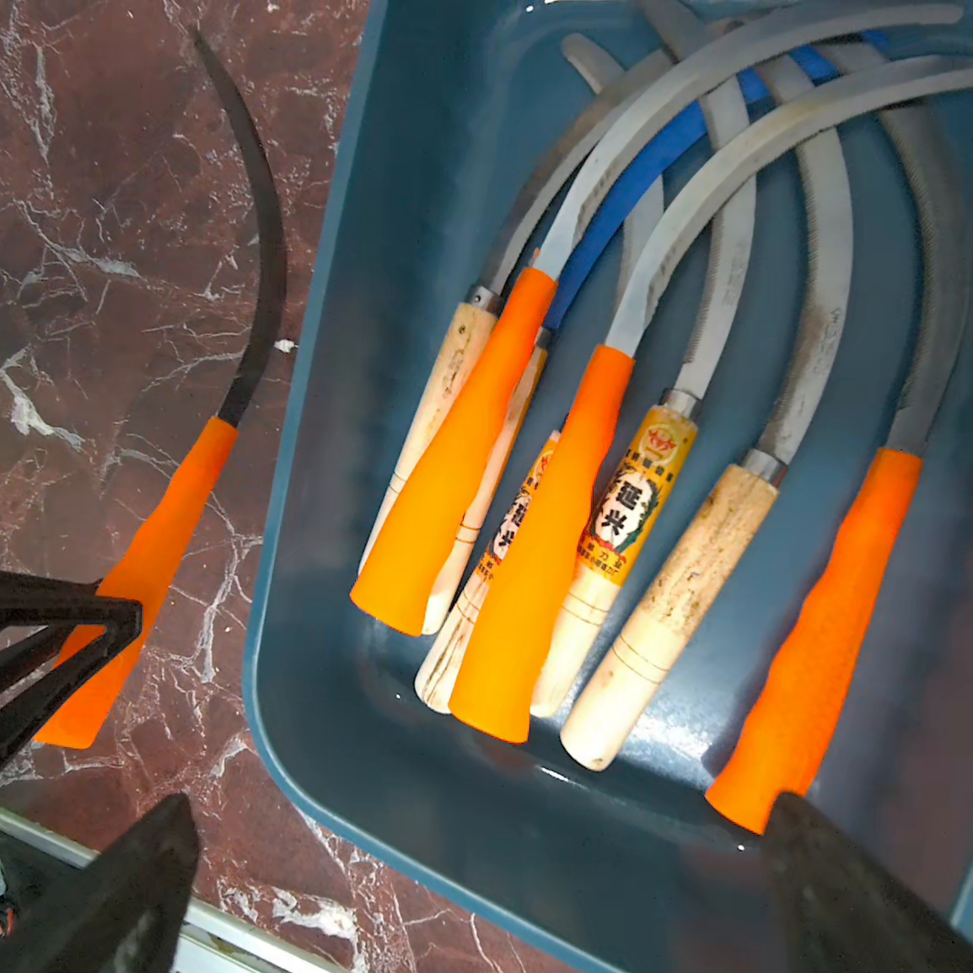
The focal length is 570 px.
Q: Determine if the end effector, advanced 3.9 centimetres along its pointing direction, would still be short of the orange handle at pixel <790, 725>. Reply YES or NO.
A: YES.
Q: Where is the orange handle at pixel <790, 725> left-right relative to the gripper fingers, and how far? Answer in cm. Positive means left.
A: -11.8
